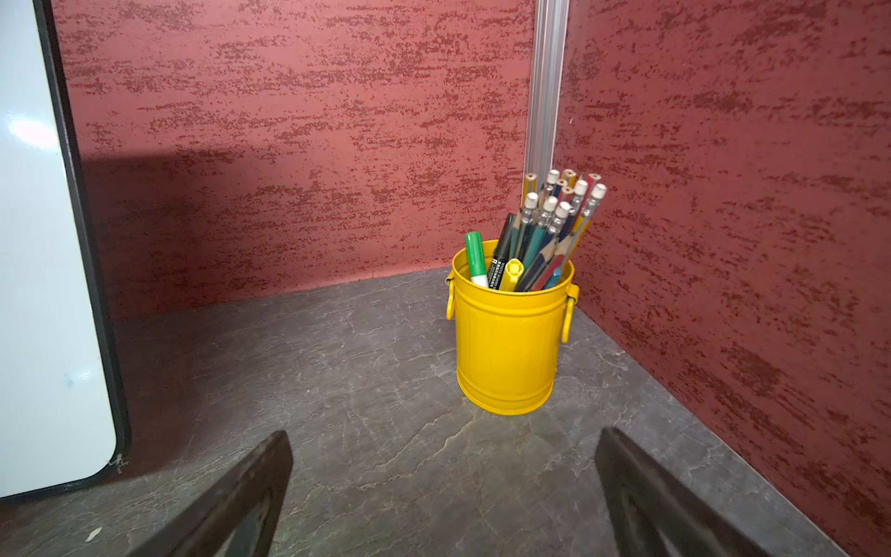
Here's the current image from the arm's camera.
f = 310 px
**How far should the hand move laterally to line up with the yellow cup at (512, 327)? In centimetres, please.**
right 5.1

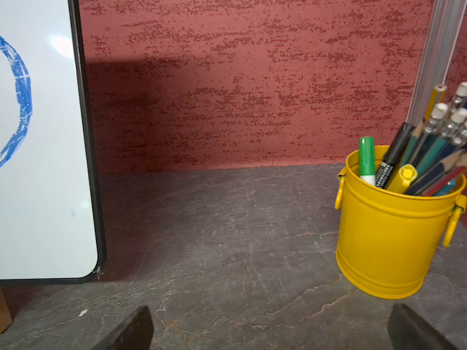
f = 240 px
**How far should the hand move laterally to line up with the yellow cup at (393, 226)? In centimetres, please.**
right 10.2

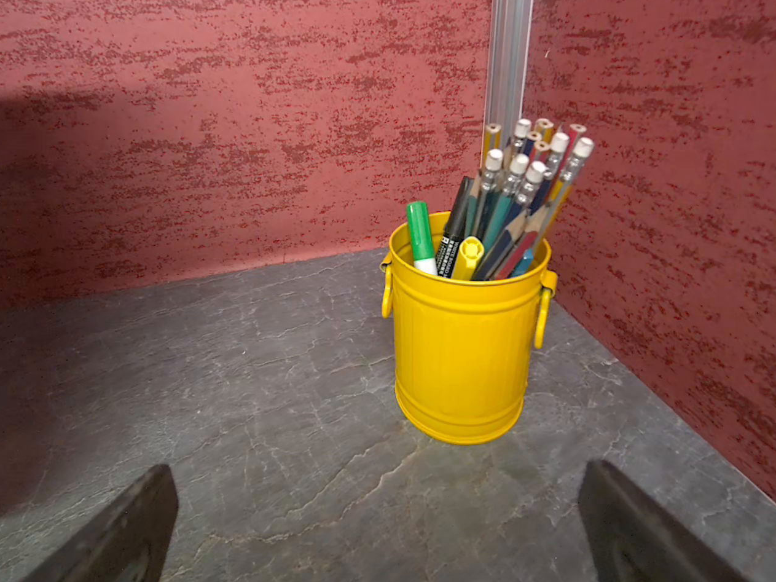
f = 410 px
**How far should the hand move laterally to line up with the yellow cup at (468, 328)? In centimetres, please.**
right 5.1

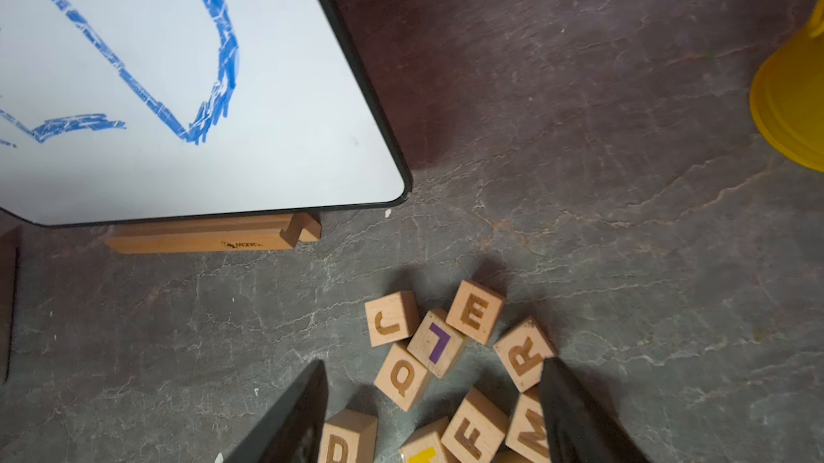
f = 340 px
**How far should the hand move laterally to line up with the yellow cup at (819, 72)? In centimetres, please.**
right 20.2

